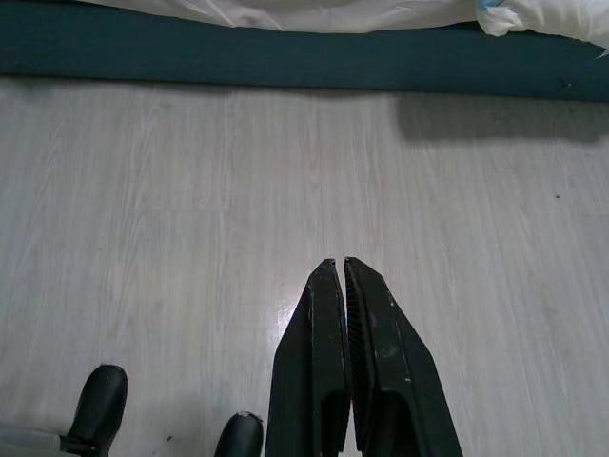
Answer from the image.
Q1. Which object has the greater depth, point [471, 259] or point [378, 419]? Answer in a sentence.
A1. Out of point [471, 259] and point [378, 419], the one further from the camera is point [471, 259].

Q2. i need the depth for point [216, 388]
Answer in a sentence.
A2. From the look of it, point [216, 388] is 0.626 m from the camera.

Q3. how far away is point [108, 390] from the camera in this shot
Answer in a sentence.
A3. From where the picture was taken, point [108, 390] is about 0.598 m away.

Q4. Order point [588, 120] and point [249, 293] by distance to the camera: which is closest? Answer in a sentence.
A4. Between point [588, 120] and point [249, 293], the one that comes first in depth is point [249, 293].

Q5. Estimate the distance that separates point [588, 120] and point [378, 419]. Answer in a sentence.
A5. Point [588, 120] and point [378, 419] are 1.100 m apart.

